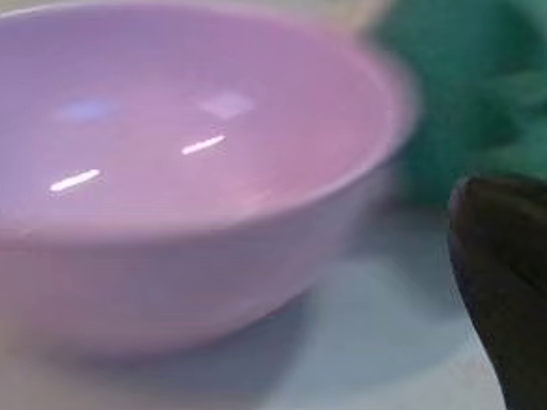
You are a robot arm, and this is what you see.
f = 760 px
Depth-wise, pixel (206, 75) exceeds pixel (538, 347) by 6 inches.
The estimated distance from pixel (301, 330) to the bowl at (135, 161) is 3 inches.
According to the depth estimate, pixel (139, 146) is 10 inches from the camera.
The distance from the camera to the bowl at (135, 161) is 10 inches.
